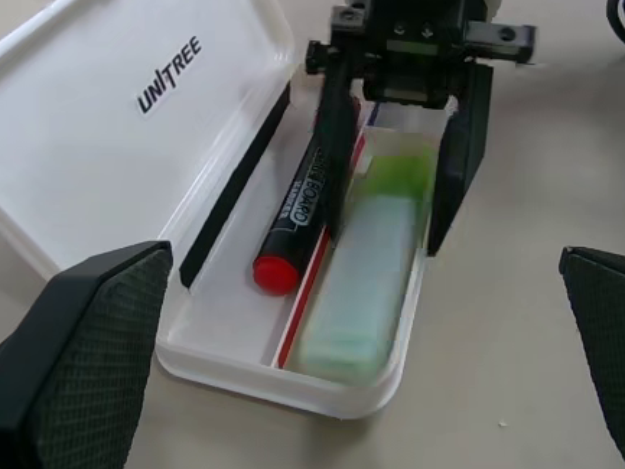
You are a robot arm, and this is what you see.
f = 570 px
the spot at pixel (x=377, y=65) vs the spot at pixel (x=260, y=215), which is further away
The spot at pixel (x=260, y=215).

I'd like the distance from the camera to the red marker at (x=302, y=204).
~23.1 centimetres.

